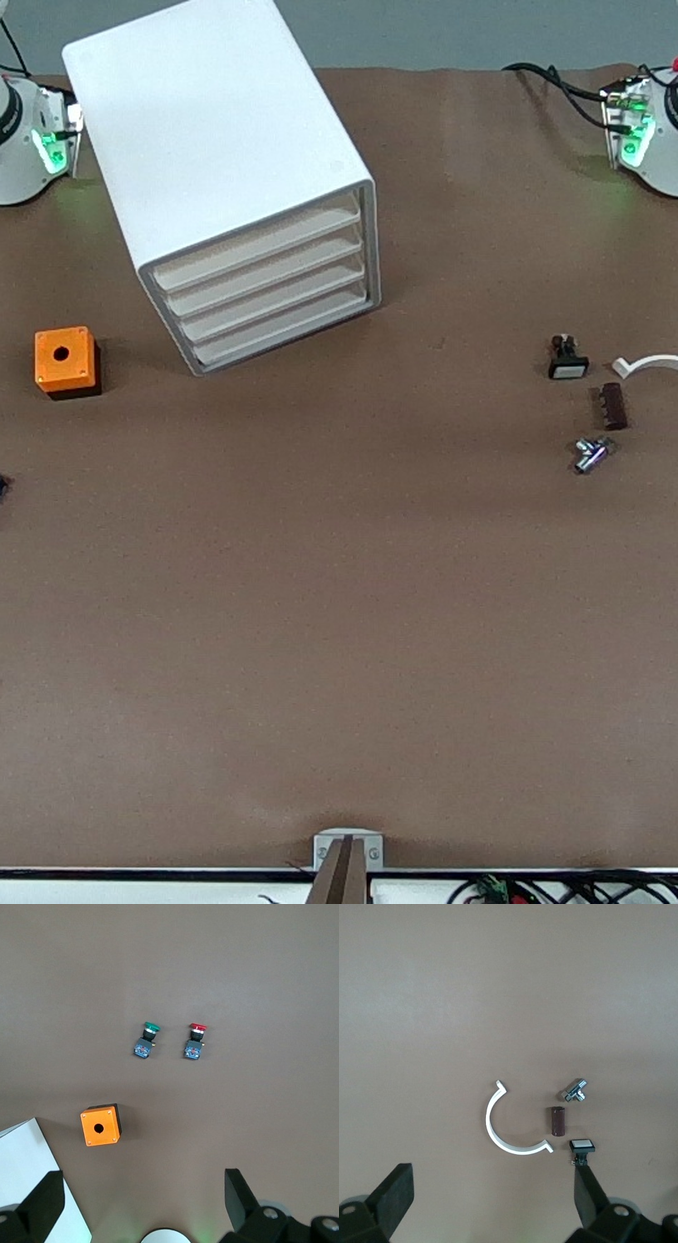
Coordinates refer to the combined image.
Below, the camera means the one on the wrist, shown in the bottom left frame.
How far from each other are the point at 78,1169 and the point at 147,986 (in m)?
0.487

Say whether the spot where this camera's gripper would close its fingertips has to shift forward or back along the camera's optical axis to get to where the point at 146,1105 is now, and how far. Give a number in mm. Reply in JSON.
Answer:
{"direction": "forward", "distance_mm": 503}

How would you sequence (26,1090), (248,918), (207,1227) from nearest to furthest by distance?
(248,918) → (26,1090) → (207,1227)

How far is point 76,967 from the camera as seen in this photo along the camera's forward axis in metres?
0.624

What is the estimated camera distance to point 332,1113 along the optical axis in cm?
66.2

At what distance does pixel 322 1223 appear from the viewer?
0.098 m

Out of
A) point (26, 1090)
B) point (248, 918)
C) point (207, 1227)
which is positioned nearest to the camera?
point (248, 918)

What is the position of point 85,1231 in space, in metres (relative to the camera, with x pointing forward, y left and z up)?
(0.695, 0.217, -0.409)

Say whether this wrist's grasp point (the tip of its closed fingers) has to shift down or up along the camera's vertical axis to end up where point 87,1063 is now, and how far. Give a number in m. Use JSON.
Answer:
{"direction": "up", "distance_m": 0.083}

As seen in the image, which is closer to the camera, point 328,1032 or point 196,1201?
point 328,1032

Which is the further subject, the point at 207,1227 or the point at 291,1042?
the point at 207,1227

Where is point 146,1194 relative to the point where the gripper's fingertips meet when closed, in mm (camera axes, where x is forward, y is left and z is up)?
(536, 45, -252)

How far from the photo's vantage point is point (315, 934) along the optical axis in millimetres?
606

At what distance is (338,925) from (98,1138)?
709 millimetres

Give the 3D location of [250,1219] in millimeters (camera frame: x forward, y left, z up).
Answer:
(106, -31, -56)

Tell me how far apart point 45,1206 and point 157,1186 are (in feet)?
2.022

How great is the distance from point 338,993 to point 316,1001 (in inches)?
2.05

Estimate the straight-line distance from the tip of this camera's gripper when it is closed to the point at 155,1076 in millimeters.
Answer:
497

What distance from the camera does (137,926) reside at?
609mm

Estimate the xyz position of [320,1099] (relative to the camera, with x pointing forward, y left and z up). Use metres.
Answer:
(0.658, -0.360, -0.062)

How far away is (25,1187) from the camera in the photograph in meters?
0.537

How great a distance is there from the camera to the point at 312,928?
23.77 inches

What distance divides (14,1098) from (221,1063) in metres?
0.517

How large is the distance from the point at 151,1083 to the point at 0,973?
439mm

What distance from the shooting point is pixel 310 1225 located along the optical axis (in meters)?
0.104

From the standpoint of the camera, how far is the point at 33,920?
0.610 metres
